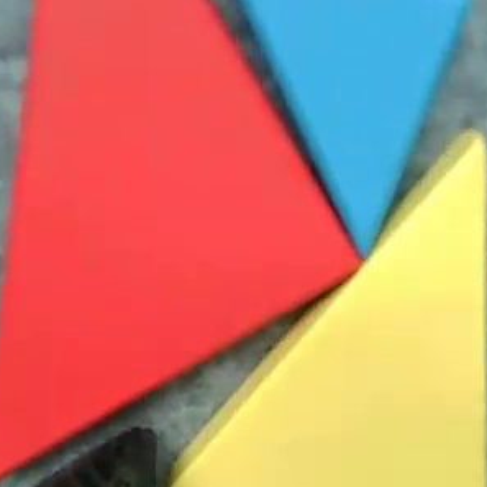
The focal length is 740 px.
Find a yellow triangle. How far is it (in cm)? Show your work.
Location: (341, 463)
Endpoints: (215, 416), (485, 415)
Apparent size = √((485 - 215)² + (416 - 415)²) = 270 px
Physical size ≈ 4.0 cm
Depth = focal length × physical size / apparent size = 740 × 4.0 / 270 = 11.0 cm
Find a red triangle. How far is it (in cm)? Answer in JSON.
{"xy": [174, 225], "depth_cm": 10.0}
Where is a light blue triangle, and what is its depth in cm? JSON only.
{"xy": [356, 33], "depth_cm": 9.0}
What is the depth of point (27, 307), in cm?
10.5
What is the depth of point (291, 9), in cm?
9.0
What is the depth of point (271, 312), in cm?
10.4
